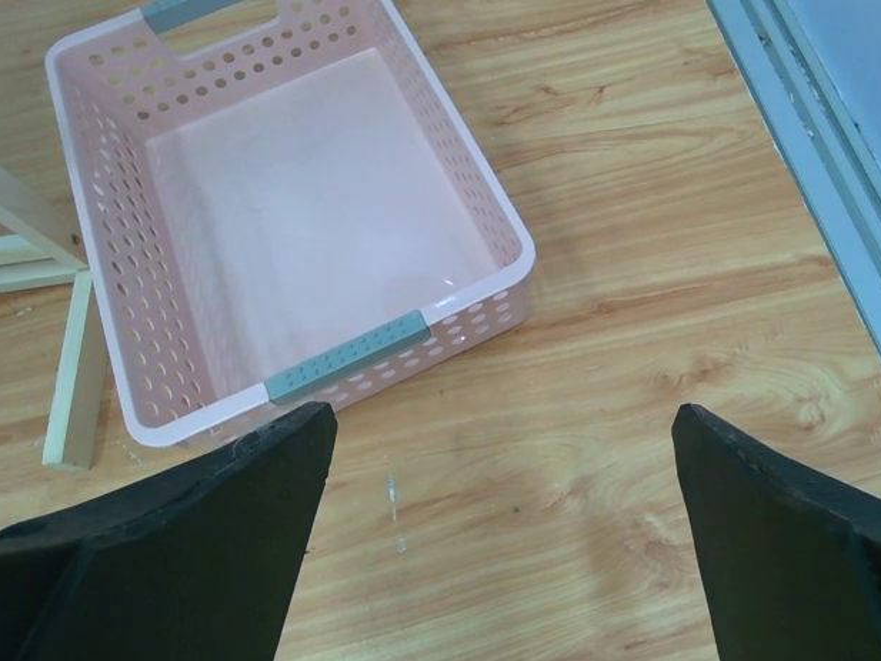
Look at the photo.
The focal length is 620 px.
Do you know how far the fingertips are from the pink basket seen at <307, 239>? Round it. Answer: 31 centimeters.
